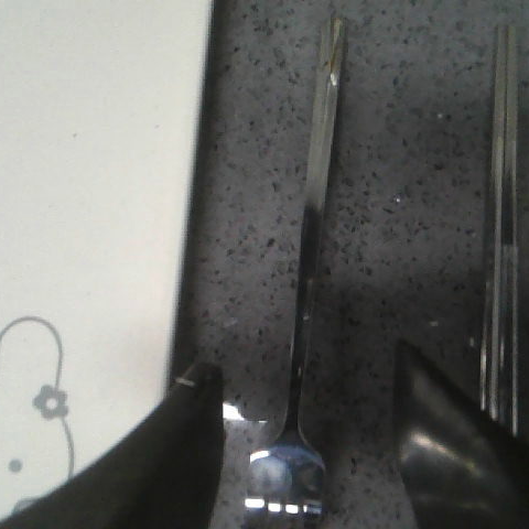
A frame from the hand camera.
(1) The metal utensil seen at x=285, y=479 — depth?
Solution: ~17.5 centimetres
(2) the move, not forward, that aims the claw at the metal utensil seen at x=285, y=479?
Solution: 0.8 centimetres left, 5.9 centimetres down
